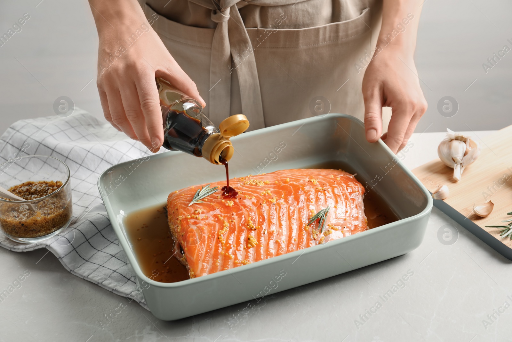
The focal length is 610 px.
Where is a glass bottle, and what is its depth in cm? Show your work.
Pixel: (196, 126)
Opposite edges: (160, 103), (234, 152)
Size in pixels = sqrt((234 - 160)**2 + (152 - 103)**2) = 89 px
Real size ~ 8.6 cm
Distance from the camera = focal length * real size / size in pixels = 610 * 8.6 / 89 = 58.9 cm
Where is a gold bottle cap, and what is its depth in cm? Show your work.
Pixel: (217, 148)
Opposite edges: (202, 147), (234, 150)
Size in pixels = sqrt((234 - 202)**2 + (150 - 147)**2) = 32 px
Real size ~ 3.0 cm
Distance from the camera = focal length * real size / size in pixels = 610 * 3.0 / 32 = 57.2 cm
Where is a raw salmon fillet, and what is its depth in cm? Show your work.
Pixel: (263, 218)
Opposite edges: (173, 236), (362, 196)
Size in pixels = sqrt((362 - 173)**2 + (236 - 196)**2) = 193 px
Real size ~ 19.9 cm
Distance from the camera = focal length * real size / size in pixels = 610 * 19.9 / 193 = 62.9 cm
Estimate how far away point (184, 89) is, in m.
0.631
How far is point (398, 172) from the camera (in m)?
0.659
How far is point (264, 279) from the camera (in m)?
0.557
